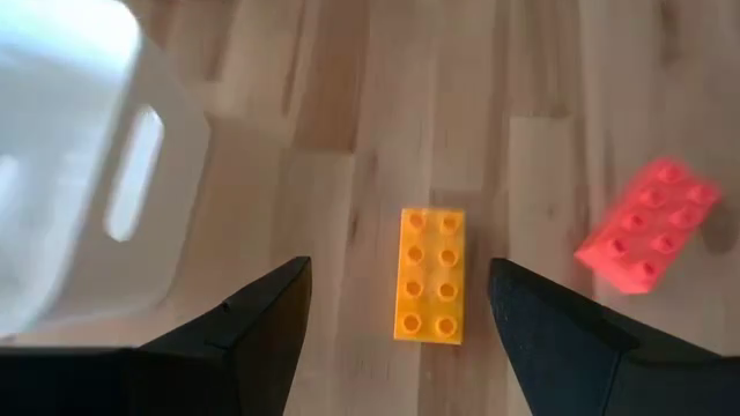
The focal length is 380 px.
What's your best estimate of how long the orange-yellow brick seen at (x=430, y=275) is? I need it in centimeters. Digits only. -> 6.3
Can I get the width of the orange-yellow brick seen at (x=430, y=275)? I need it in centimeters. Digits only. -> 3.1
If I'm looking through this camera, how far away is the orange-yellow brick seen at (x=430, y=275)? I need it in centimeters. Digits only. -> 17.7
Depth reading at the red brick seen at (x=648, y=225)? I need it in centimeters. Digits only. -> 17.4
